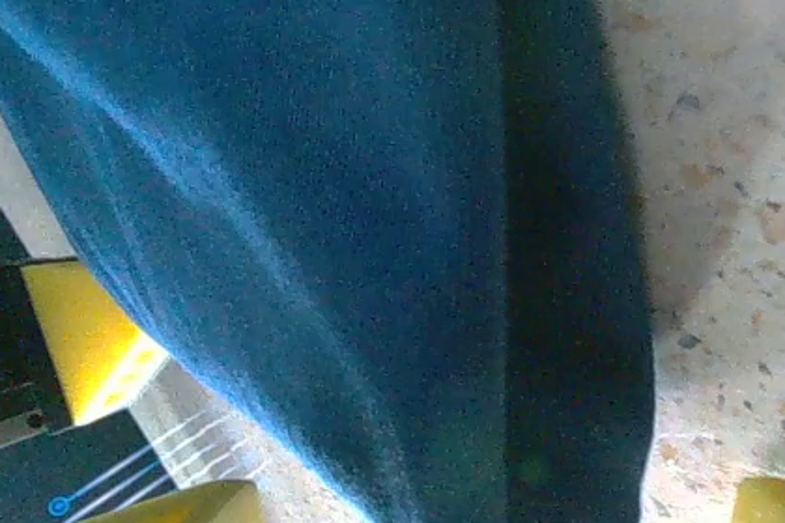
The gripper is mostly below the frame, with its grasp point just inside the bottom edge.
To aim the arm at the navy cloth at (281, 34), jog it 0.025 metres to the left and 0.057 metres up.
Looking down the gripper's axis, the fingertips are behind the navy cloth by 0.017 metres.
